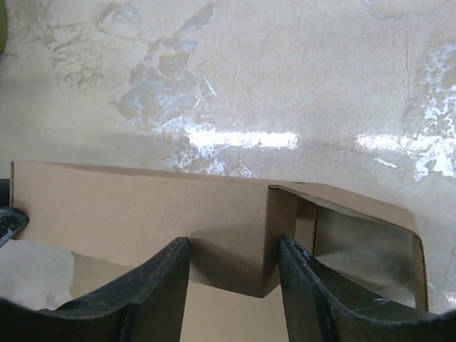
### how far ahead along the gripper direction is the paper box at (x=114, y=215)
2.0 centimetres.

